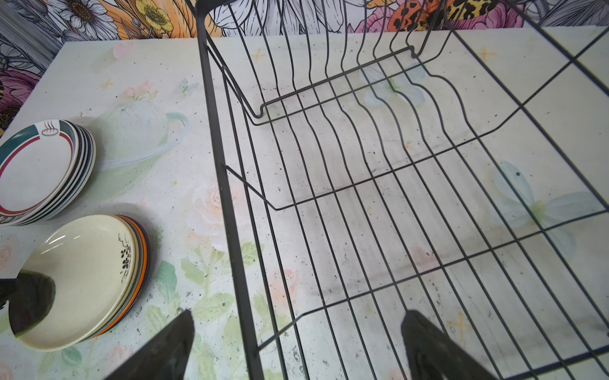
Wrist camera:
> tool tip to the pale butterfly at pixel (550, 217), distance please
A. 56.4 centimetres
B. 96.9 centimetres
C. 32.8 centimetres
C
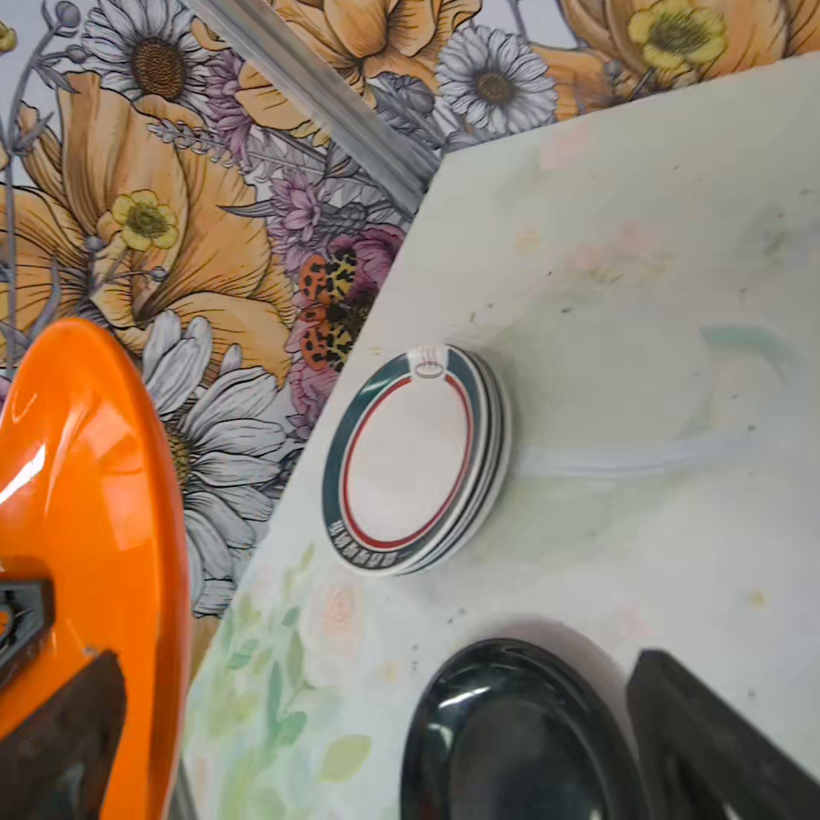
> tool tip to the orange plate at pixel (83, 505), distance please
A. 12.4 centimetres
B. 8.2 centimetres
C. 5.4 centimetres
A
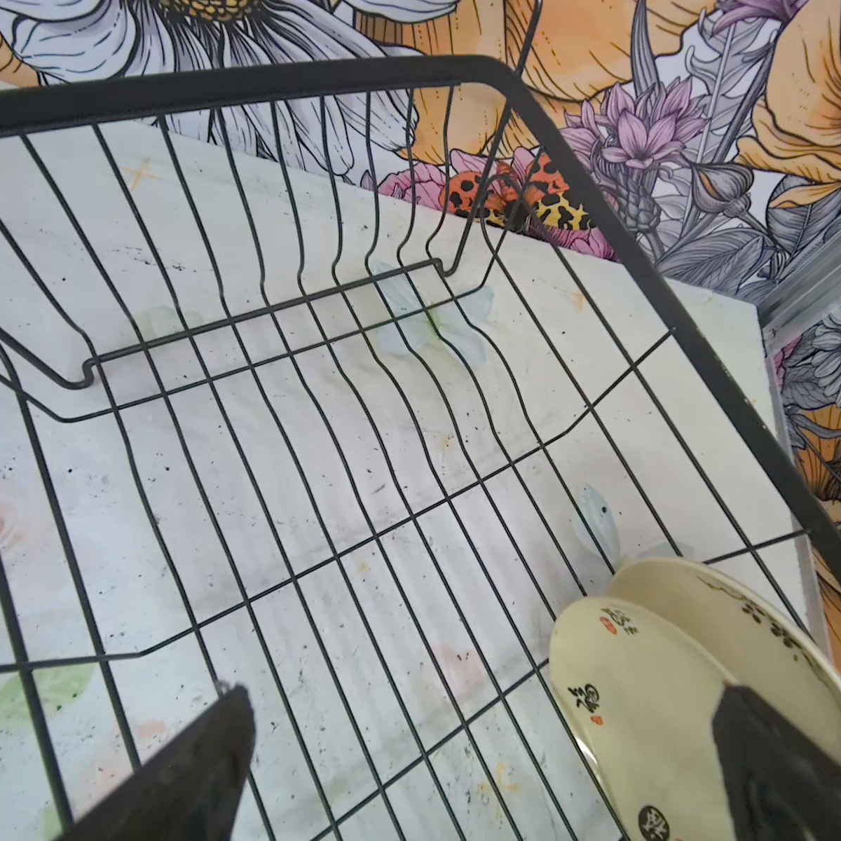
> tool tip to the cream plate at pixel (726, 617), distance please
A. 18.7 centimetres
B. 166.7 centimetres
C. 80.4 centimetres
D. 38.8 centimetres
A
